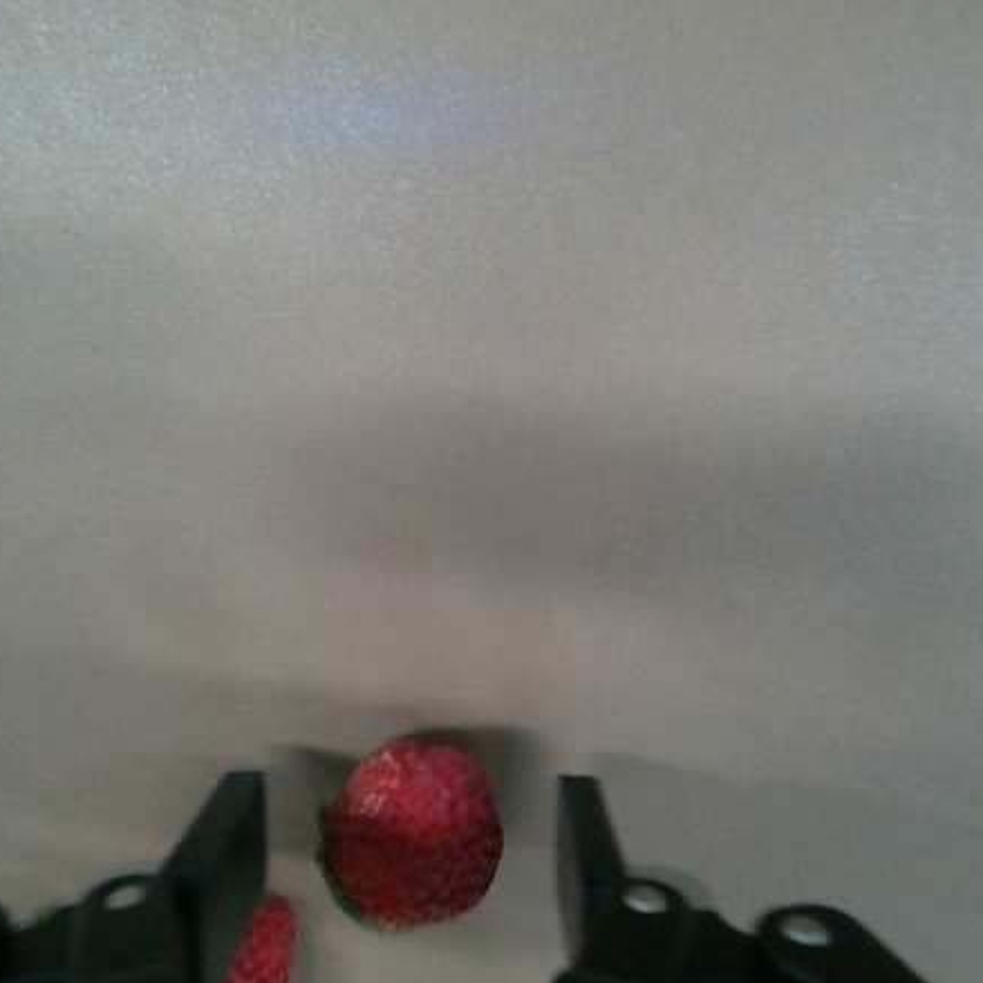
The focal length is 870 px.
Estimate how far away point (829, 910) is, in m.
0.108
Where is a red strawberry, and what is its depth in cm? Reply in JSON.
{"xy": [410, 849], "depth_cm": 14.8}
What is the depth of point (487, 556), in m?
0.157
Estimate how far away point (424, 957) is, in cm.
17.8
